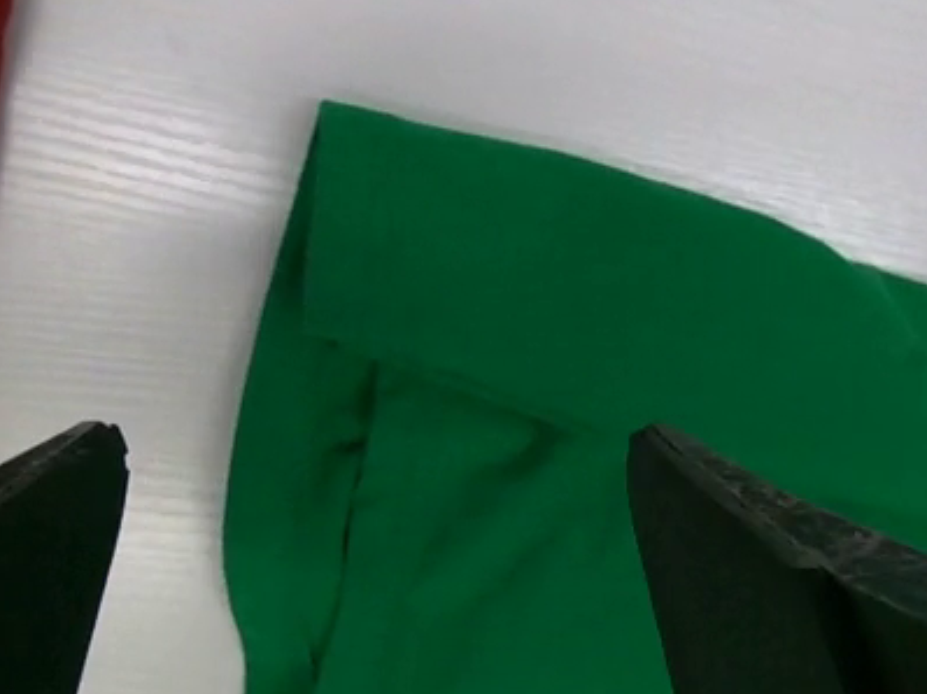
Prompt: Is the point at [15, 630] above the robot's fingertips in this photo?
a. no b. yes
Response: a

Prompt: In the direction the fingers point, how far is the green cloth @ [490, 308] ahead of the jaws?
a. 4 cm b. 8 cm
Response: b

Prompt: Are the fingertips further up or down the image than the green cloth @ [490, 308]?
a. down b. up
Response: a

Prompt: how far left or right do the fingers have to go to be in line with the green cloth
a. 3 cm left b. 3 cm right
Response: b

